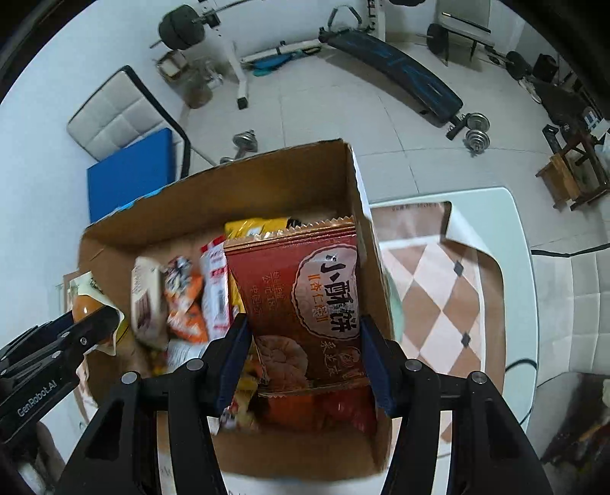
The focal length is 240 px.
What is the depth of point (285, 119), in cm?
116.7
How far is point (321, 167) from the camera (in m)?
0.182
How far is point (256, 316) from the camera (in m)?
0.105
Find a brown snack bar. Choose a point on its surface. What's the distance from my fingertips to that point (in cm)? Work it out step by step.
Where the fingertips would meet: at (305, 322), depth ≈ 12.9 cm
Brown snack bar: at (295, 277), depth ≈ 9.9 cm
Ahead = object depth - fingertip depth = 9.9 - 12.9 = -3.0 cm
Right of the fingertips ≈ -0.4 cm
Down from the fingertips ≈ -2.8 cm
Total distance = √(ahead² + right² + down²) = √((-3.0)² + (-0.4)² + (-2.8)²) = 4.1 cm
